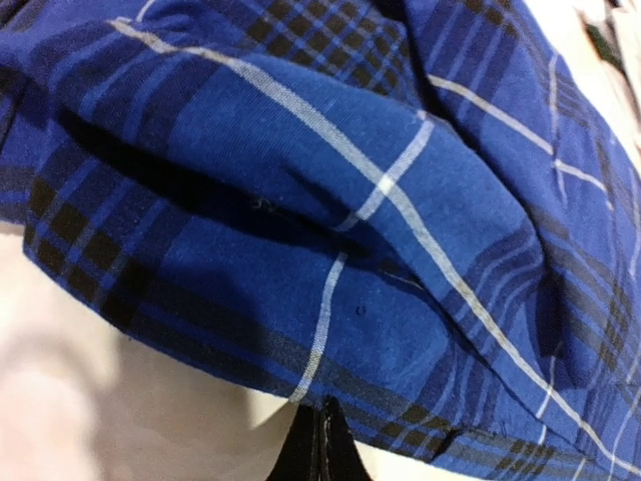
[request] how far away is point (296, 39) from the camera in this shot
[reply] 10.5 centimeters
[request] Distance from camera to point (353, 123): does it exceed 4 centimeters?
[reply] Yes
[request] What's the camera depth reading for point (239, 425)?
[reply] 8.9 centimeters
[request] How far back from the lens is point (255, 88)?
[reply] 7.2 centimeters
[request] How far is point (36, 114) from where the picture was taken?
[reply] 7.2 centimeters
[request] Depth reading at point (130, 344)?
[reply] 8.3 centimeters
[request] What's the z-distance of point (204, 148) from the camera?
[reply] 7.3 centimeters
